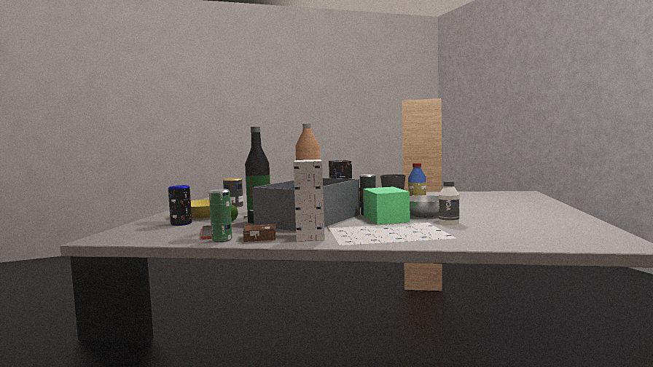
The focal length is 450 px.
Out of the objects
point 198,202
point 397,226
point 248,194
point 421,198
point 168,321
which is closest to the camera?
point 397,226

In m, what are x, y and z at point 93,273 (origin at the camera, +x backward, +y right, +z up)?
(-2.412, -1.253, -0.484)

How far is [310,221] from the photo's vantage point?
114.1 centimetres

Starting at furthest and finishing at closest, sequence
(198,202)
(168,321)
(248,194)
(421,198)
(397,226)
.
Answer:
1. (168,321)
2. (198,202)
3. (421,198)
4. (248,194)
5. (397,226)

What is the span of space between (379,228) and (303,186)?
0.279 m

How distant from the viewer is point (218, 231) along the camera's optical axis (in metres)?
1.157

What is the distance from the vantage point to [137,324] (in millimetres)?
2400

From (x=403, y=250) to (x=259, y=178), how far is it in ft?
1.794

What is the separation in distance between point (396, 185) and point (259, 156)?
508 mm

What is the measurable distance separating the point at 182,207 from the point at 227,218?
0.995 feet

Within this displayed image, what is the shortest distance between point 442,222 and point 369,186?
27.7cm

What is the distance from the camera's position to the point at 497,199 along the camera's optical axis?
173.8 cm

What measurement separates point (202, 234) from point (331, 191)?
392 mm

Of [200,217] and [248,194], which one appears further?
[200,217]

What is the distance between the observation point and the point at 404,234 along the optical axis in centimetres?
119.0

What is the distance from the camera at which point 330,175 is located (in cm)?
166.4

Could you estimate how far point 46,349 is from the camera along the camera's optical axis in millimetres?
2389

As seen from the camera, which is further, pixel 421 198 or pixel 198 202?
pixel 198 202

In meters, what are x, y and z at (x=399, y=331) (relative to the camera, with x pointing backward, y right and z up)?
(-2.465, 0.403, -0.816)

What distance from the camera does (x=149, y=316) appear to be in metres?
2.437

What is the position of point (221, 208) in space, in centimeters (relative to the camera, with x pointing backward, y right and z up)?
(-115.3, -26.9, -6.5)

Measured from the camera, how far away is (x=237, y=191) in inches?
68.14
